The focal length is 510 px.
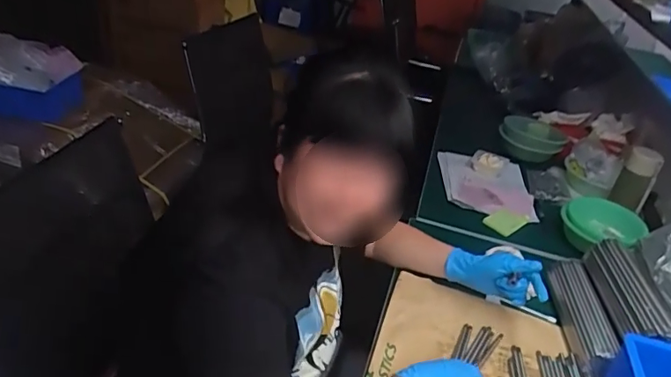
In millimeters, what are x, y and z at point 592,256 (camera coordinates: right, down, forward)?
(494, 131, 973)

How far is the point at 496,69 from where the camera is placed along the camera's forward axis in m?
1.944

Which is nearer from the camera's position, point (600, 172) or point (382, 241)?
point (382, 241)

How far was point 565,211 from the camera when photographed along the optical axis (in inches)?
45.60

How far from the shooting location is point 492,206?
121.9 centimetres

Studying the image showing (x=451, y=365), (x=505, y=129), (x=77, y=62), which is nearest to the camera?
(x=451, y=365)

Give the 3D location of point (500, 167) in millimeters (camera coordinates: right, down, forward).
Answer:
(456, -57, 1397)

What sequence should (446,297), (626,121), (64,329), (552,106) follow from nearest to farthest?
(446,297) → (64,329) → (626,121) → (552,106)

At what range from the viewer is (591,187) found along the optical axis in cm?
133.9

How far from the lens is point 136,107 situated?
222.8 cm

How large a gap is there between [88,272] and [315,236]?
699 millimetres

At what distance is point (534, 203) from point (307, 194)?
0.838 metres

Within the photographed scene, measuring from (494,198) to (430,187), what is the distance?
0.158 meters

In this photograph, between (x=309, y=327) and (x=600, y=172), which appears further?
(x=600, y=172)

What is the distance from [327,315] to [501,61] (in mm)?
1462

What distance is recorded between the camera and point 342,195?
0.661 meters

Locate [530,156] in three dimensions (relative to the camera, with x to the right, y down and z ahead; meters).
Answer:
(0.577, -0.095, 1.495)

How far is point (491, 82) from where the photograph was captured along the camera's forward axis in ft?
6.297

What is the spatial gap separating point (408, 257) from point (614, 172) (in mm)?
679

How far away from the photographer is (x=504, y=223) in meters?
1.165

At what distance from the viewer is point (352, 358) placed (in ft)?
3.667

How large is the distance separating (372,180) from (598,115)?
138.7 centimetres

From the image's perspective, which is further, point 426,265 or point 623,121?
point 623,121
